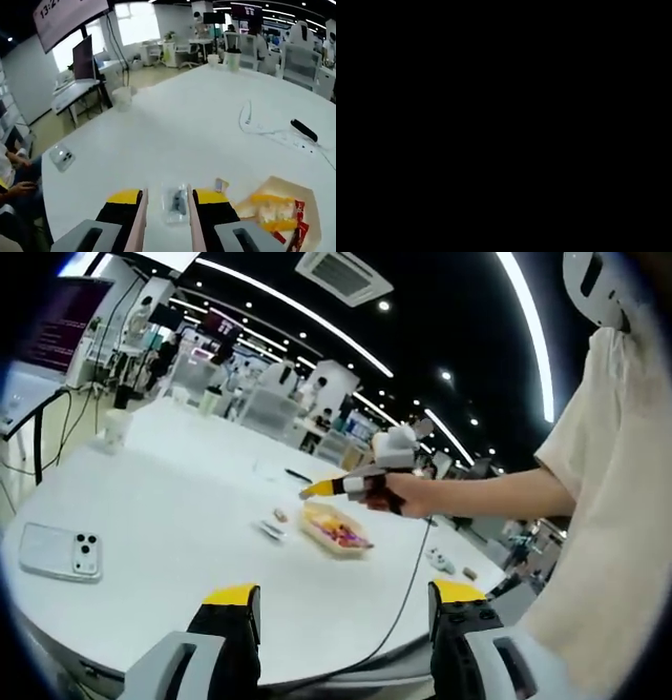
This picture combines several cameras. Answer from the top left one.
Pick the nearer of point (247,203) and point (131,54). point (247,203)
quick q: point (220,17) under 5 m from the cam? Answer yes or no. yes
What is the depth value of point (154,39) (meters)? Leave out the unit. 4.490
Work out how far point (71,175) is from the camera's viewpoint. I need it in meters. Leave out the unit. 0.301
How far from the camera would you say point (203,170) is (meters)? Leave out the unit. 0.272
